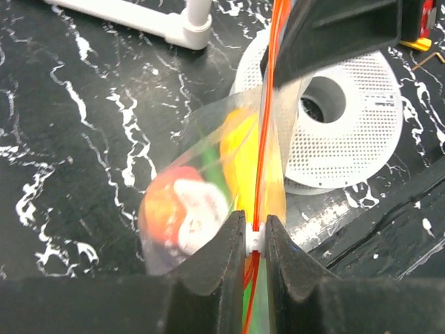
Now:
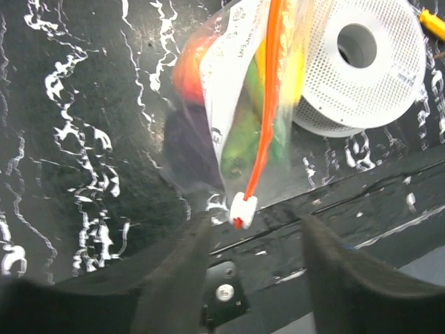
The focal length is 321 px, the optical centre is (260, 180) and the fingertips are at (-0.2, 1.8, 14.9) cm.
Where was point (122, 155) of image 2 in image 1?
[111, 264]
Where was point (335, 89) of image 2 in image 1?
[324, 156]
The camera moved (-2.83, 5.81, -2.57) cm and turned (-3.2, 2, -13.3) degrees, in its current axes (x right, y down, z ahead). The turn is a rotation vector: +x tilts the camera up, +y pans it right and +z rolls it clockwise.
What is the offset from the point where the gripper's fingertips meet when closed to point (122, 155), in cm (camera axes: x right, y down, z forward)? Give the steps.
In image 1: (111, 264)
Lens distortion: small
With the camera's turn undone = (111, 264) rotated by (3.2, -2, 13.3) degrees = (85, 209)
Shift in y = 209 − 155 = 54 px
Pixels from centre = 209 − 180 = 29 px
Depth = (focal length × move down − pixels from centre × move ahead) / shift = (321 × 5.81 − 29 × (-2.57)) / 54 = (1865.01 − (-74.53)) / 54 = 1939.54 / 54 = 35.9 cm
Right of the camera = (x − centre x) × depth / focal length = (122 − 260) × 35.9 / 321 = -15.4 cm
Down from the camera = (y − centre y) × depth / focal length = (155 − 180) × 35.9 / 321 = -2.8 cm
From the fingertips = (right, down, depth) − fingertips = (-15.4, -2.8, 35.9) − (-0.2, 1.8, 14.9) = (-15.2, -4.6, 21.0) cm
Would closing now pinch that exact spot? no
